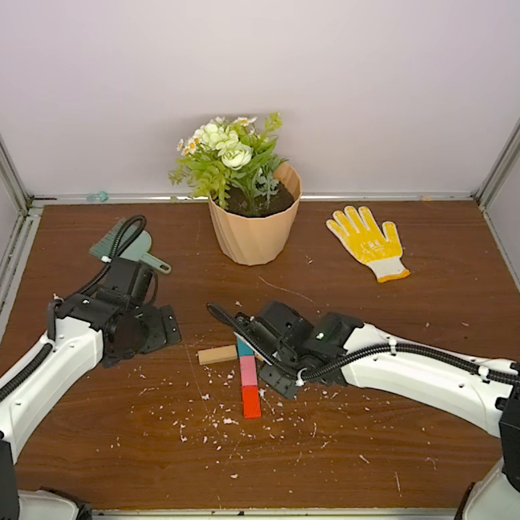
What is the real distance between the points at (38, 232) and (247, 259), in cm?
51.9
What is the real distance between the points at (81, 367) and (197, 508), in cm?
37.8
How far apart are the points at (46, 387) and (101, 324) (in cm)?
10.6
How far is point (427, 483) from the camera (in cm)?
81.4
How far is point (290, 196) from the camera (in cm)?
107.0
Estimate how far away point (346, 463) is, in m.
0.830
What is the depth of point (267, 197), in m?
1.052
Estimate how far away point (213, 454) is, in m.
0.844
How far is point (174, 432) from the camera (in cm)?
86.7
